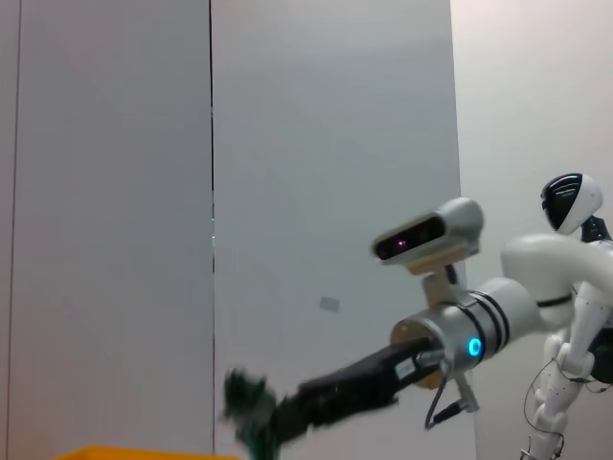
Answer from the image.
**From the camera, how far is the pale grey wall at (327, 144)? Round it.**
About 93 cm.

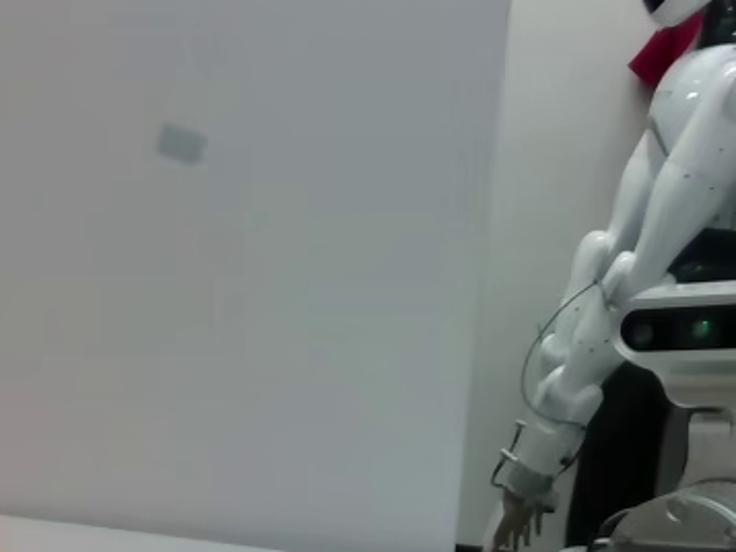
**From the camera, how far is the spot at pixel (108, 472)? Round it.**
About 85 cm.

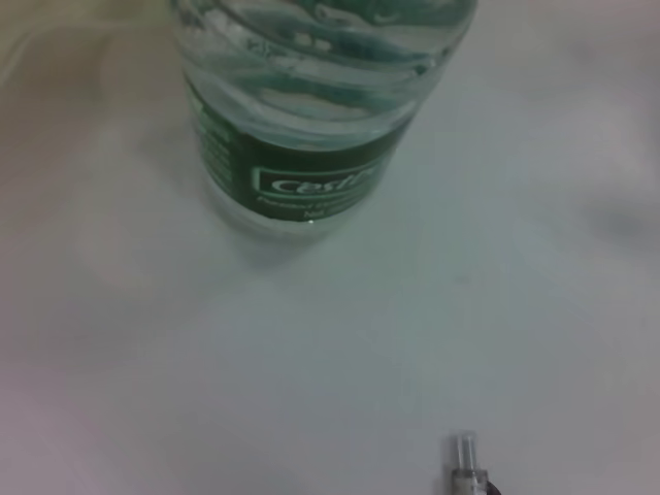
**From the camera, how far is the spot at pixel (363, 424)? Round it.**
About 20 cm.

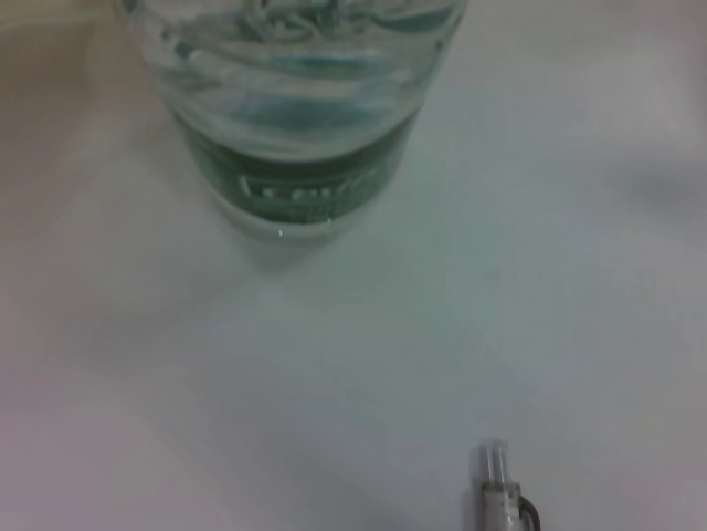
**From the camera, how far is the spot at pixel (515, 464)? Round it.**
About 20 cm.

